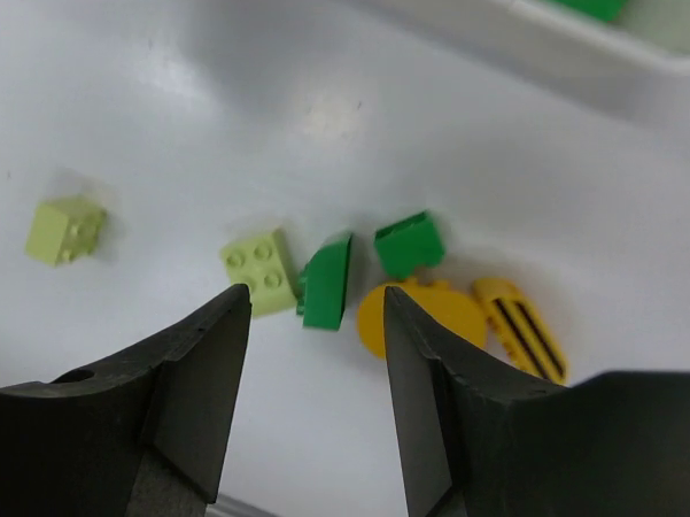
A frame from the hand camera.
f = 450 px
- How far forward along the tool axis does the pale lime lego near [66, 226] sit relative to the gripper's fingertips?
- In the pointing direction, the distance still to close between the jaws and the pale lime lego near [66, 226] is 77 mm.
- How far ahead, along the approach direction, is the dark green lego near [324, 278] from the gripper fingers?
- Ignoring sideways offset, the dark green lego near [324, 278] is ahead of the fingertips along the gripper's pointing direction by 50 mm.
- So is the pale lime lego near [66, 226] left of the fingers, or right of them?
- Compared with the jaws, the pale lime lego near [66, 226] is off to the left.
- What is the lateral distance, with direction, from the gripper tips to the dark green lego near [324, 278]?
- Measured left/right from the fingertips, the dark green lego near [324, 278] sits 1 mm right.
